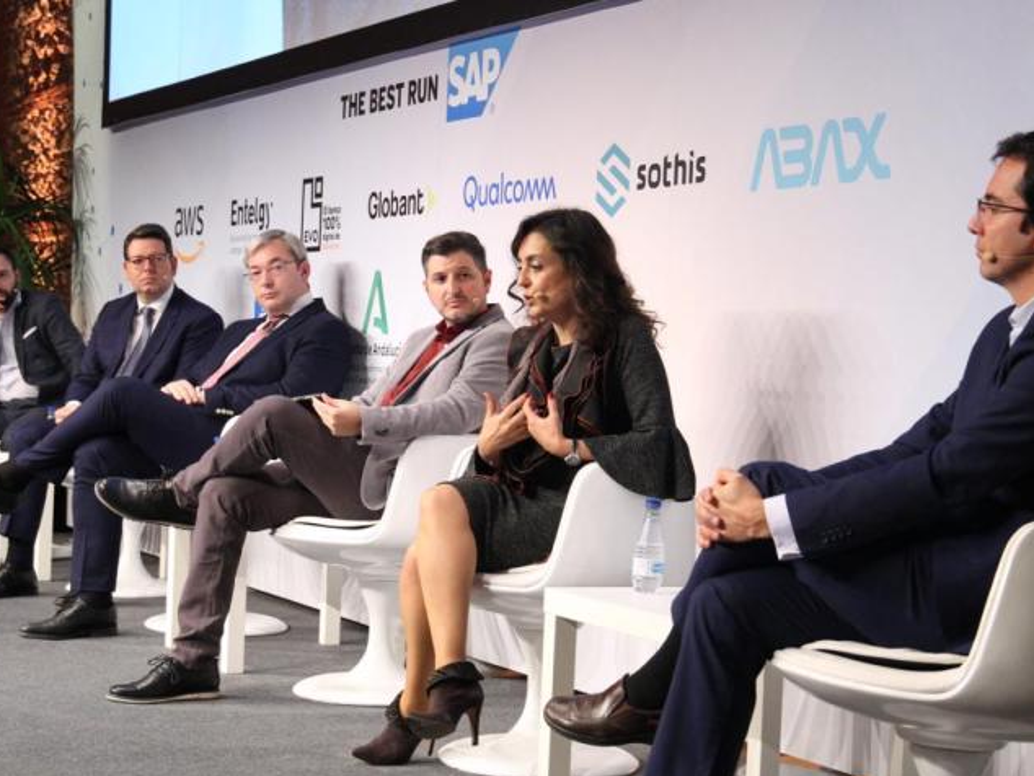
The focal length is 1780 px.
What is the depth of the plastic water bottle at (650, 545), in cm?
358.6
